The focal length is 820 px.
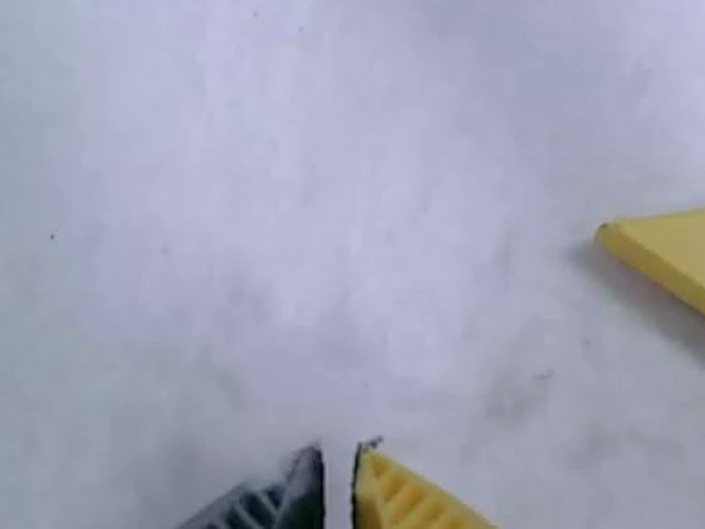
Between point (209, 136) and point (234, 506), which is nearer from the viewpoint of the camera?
point (234, 506)

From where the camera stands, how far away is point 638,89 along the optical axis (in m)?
0.150

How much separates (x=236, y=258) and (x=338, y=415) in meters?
0.033

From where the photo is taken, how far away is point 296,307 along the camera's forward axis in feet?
0.470

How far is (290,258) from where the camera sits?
14.5cm

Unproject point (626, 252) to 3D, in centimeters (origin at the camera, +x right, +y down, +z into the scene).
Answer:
(4.6, -0.2, 14.0)

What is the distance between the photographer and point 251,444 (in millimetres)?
138

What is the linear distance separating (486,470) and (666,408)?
32 millimetres

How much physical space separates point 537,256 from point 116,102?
0.080 meters

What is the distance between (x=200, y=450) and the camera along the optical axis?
0.455 feet

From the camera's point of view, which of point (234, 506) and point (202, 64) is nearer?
point (234, 506)

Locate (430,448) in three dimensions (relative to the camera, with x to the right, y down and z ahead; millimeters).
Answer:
(13, 31, 137)

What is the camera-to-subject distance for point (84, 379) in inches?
5.59

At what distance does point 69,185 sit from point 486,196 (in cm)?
7.4

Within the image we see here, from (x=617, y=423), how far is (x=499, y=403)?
2.0 cm

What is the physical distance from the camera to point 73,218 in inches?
5.83

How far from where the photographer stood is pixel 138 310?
5.68 inches

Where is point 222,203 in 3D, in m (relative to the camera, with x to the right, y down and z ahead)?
(-0.023, -0.011, 0.148)

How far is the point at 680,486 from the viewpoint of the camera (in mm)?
135

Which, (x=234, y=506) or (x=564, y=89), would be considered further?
(x=564, y=89)

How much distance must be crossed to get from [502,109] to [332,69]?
1.24 inches
